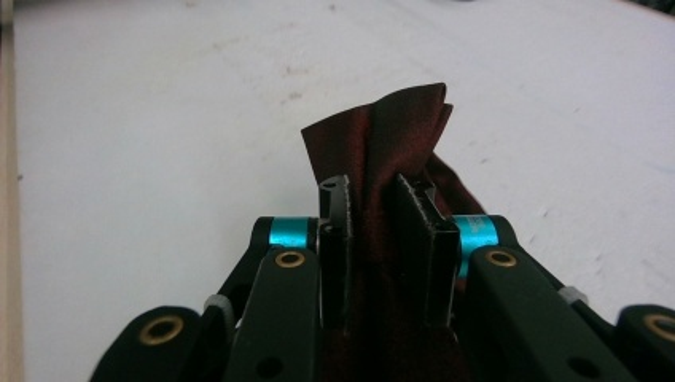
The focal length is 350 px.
Give the pixel coordinates of a dark red cloth.
Answer: column 382, row 136
distance from the spot at column 379, row 180 to the spot at column 530, row 229? Roughly is fine.
Answer: They're about 9 centimeters apart.
Please report the distance between the lens and the spot at column 409, row 229. Roughly is fine.
Answer: Roughly 9 centimeters from the viewpoint.
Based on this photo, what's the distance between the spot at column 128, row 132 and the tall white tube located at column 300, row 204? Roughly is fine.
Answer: No tall white tube in view, so I can't say.
